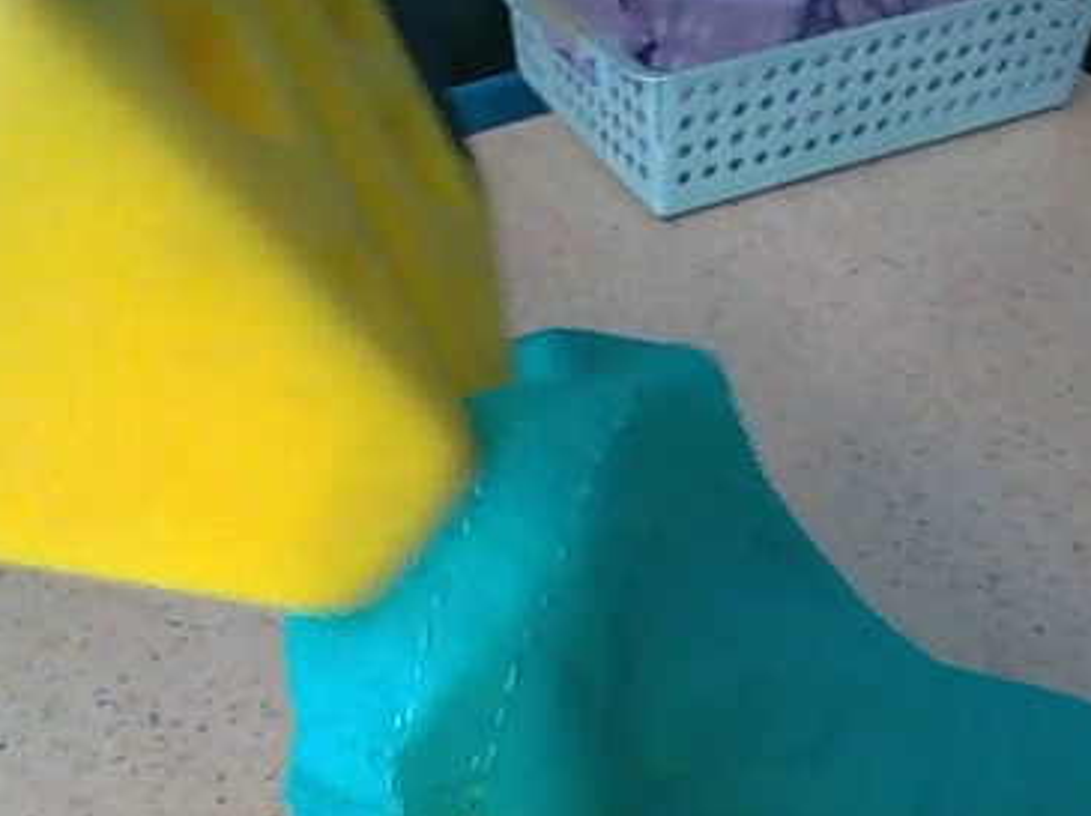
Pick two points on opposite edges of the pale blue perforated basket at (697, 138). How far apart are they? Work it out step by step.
Real span ≈ 31.9 cm
Edges: (519, 63), (1081, 74)
Apparent span = √((1081 - 519)² + (74 - 63)²) = 562 px
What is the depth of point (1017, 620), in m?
0.42
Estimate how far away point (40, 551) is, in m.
0.07
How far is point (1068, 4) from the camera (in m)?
0.61
